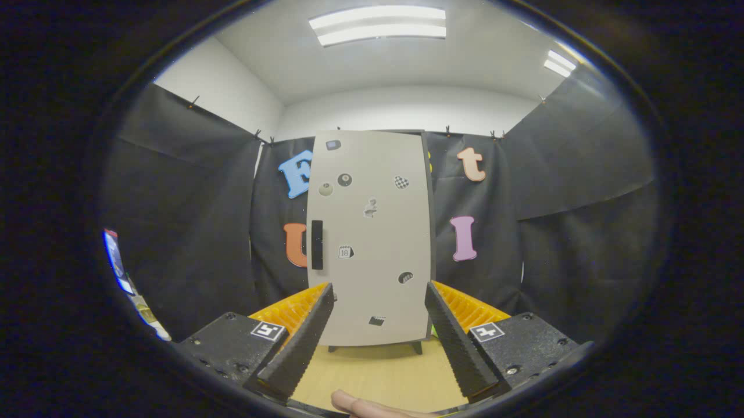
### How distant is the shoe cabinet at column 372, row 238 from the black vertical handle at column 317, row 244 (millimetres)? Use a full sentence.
distance from the black vertical handle at column 317, row 244 to the shoe cabinet at column 372, row 238 is roughly 152 mm

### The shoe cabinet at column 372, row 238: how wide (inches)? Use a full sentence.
The width across the shoe cabinet at column 372, row 238 works out to 14.1 in.

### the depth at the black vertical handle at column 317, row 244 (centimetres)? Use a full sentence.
The black vertical handle at column 317, row 244 has a depth from the camera of 48.3 cm.

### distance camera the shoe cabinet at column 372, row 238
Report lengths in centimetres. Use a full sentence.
The range from the camera to the shoe cabinet at column 372, row 238 is 52.4 cm.

